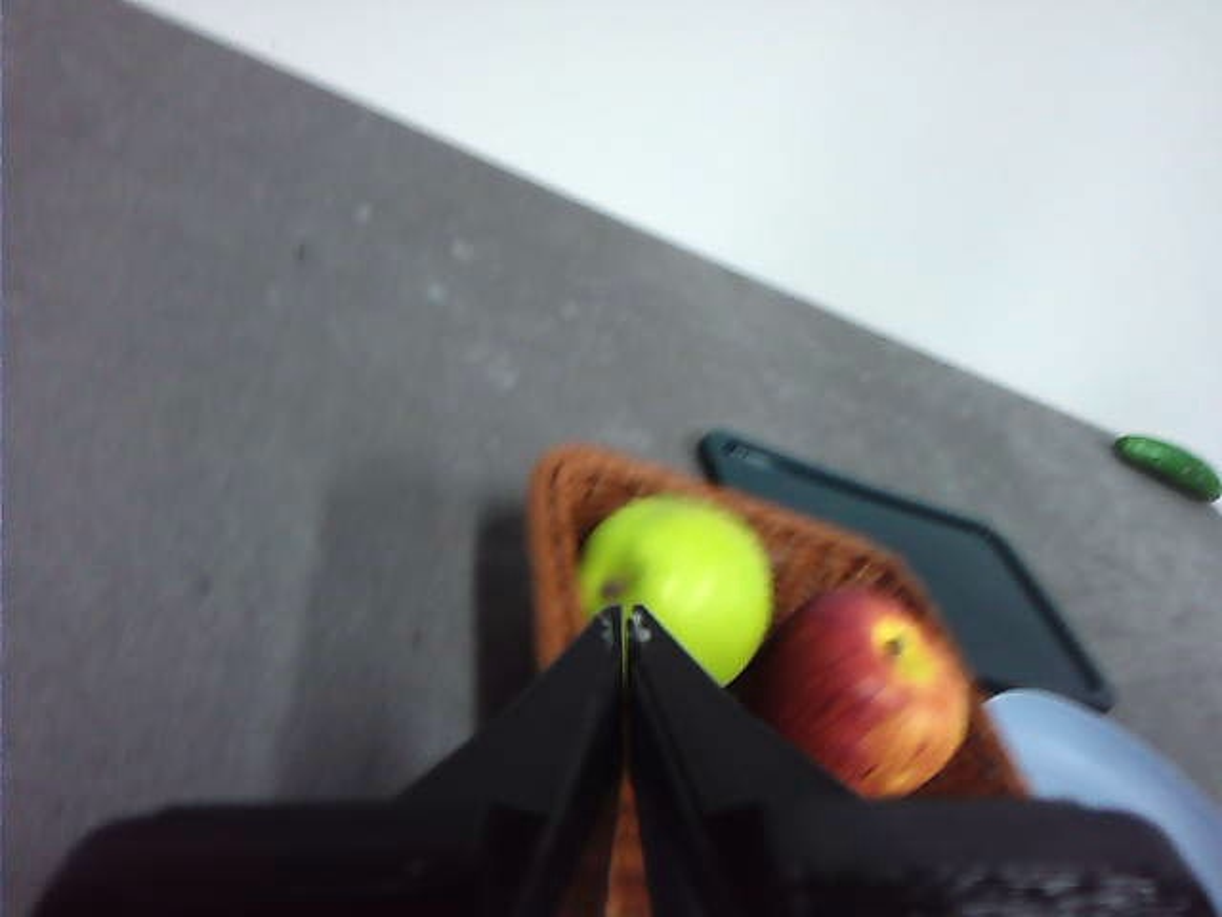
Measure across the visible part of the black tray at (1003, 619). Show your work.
Real span ≈ 24.2 cm
Edge pixels: (793, 458), (1113, 704)
Apparent span = √((1113 − 793)² + (704 − 458)²) = 404 px
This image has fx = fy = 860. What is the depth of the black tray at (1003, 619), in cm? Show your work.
Depth = focal length × real span ÷ apparent span = 860 × 24.2 ÷ 404 = 51.5 cm
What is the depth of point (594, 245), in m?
0.721
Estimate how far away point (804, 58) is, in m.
0.735
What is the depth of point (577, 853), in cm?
9.1
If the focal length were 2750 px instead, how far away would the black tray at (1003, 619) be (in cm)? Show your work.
Depth = focal length × real span ÷ apparent span = 2750 × 24.2 ÷ 404 = 164.7 cm
